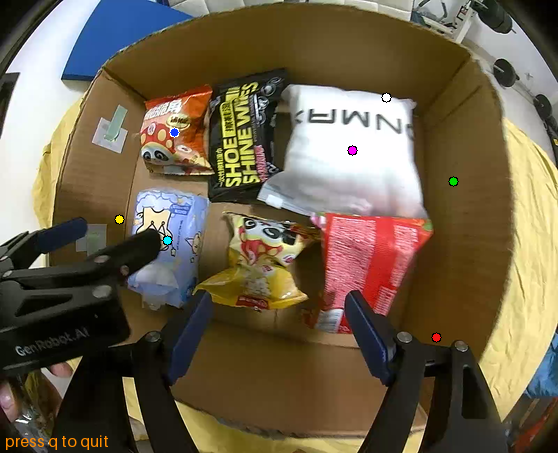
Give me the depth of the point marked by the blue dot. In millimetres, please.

131 millimeters

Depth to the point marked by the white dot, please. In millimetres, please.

103 millimeters

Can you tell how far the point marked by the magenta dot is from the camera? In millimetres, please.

106 millimeters

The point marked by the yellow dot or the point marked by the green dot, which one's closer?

the point marked by the green dot

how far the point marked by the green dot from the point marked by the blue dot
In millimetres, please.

223 millimeters

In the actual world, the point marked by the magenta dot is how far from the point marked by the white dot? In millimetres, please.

51 millimeters

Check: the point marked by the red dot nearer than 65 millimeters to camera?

no

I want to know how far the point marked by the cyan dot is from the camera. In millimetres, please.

147 millimeters

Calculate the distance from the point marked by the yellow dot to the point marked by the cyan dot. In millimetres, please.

105 millimeters

